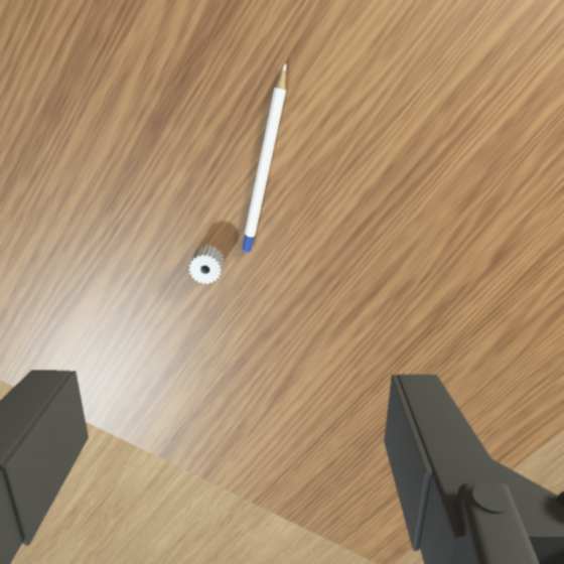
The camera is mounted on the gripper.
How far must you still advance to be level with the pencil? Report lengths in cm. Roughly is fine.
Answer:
28
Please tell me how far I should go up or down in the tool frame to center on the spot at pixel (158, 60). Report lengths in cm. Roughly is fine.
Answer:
7 up
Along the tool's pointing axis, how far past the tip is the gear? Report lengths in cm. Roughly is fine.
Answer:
26
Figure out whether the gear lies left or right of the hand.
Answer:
left
